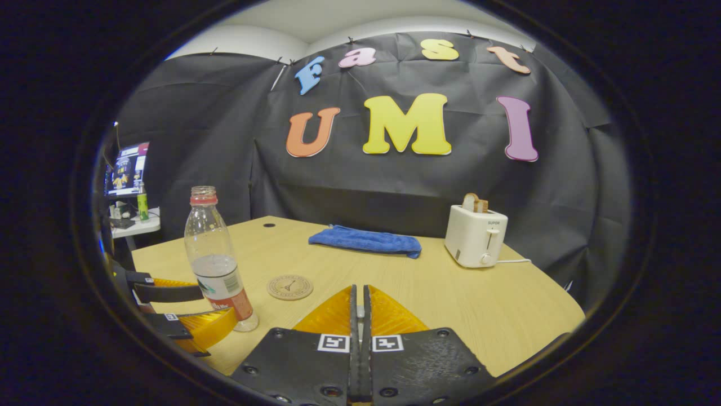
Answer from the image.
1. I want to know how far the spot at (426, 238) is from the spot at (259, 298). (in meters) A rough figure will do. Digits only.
0.61
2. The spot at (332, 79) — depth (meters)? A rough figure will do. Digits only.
0.79
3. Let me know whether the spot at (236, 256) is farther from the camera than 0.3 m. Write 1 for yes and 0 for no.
1
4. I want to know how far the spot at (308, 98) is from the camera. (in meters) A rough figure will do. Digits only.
0.86
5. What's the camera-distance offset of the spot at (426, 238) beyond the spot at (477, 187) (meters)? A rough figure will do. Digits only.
0.11
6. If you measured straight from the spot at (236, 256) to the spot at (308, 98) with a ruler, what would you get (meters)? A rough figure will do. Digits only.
1.02
